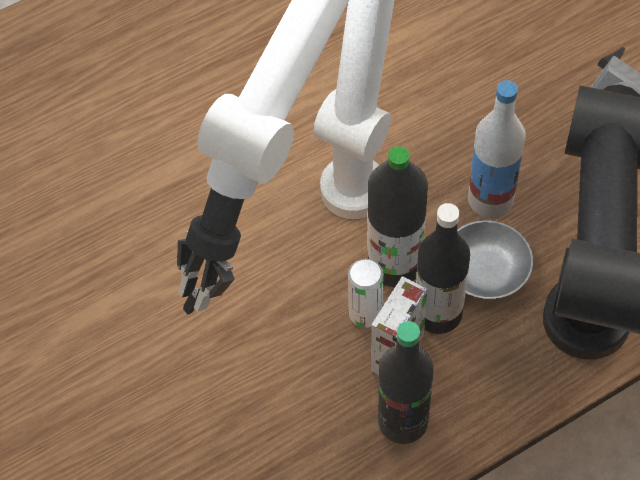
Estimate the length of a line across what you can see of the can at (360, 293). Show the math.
True size ≈ 5.1 cm
Opposite edges: (348, 293), (382, 293)
Size in pixels = 382 - 348 = 34 px
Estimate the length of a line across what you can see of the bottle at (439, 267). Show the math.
True size ≈ 7.4 cm
Opposite edges: (417, 266), (468, 270)
Size in pixels = √((468 - 417)² + (270 - 266)²) = 51 px
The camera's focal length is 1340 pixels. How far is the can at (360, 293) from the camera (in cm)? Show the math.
Distance from the camera = focal length · true size / size in pixels = 1340 · 5.1 / 34 = 201.0 cm
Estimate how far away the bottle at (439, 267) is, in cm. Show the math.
Distance from the camera = focal length · true size / size in pixels = 1340 · 7.4 / 51 = 194.4 cm
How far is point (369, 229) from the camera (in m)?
2.04
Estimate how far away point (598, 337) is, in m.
2.04
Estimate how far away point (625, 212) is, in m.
1.79
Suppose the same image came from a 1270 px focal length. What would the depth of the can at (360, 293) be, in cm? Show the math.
Distance from the camera = focal length · true size / size in pixels = 1270 · 5.1 / 34 = 190.5 cm
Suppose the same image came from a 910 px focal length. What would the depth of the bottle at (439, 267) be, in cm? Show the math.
Distance from the camera = focal length · true size / size in pixels = 910 · 7.4 / 51 = 132.0 cm
